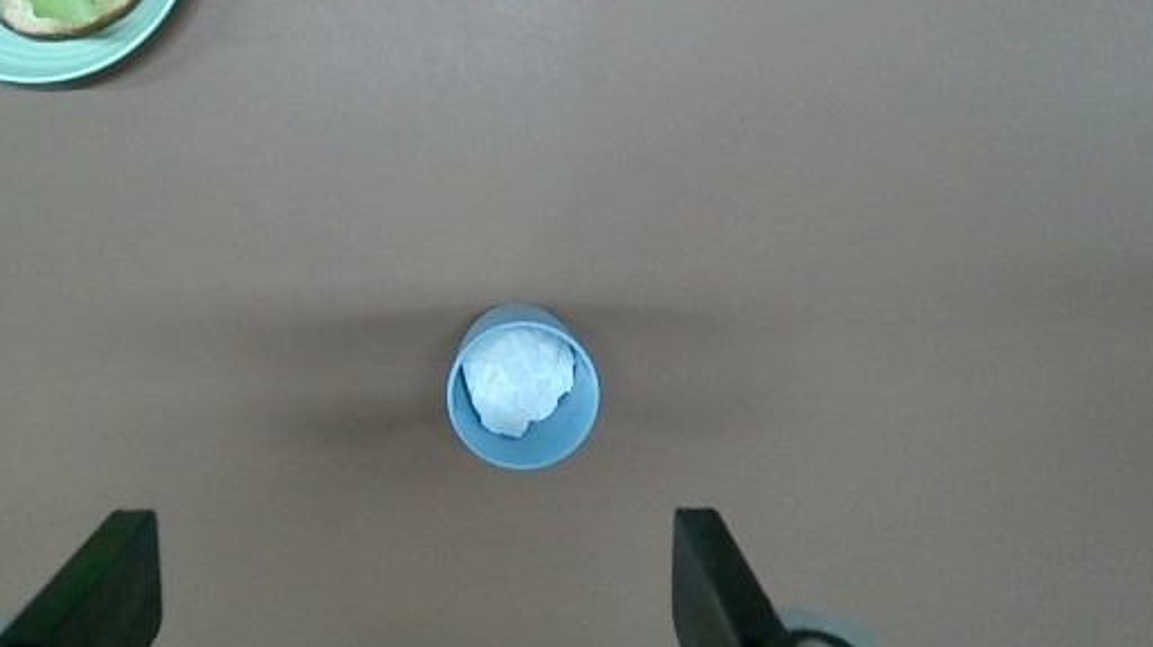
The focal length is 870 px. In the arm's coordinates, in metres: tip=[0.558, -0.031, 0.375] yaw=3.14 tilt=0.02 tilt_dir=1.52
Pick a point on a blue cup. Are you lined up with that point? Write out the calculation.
Blue cup: at (560, 434)
Where the gripper would land: (459, 229)
Offset right in the image: about 0.055 m
Offset up in the image: about -0.103 m
Image right, in the arm's axes = (cos(yaw), sin(yaw)) = (cos(3.14), sin(3.14)) = (-1.000, 0.002)
Image up, in the arm's axes = (-sin(yaw), cos(yaw)) = (-0.002, -1.000)
Move = offset right * image right + offset up * image up = 0.055 * (-1.000, 0.002) + (-0.103) * (-0.002, -1.000) = (-0.055, 0.103) m
Target = tip + move = (0.558, -0.031) + (-0.055, 0.103) = (0.503, 0.072) m
Distance to move = sqrt((-0.055)^2 + 0.103^2) = 0.117 m
Lined up (within 0.02 m)? 0.117 >= 0.02, so no
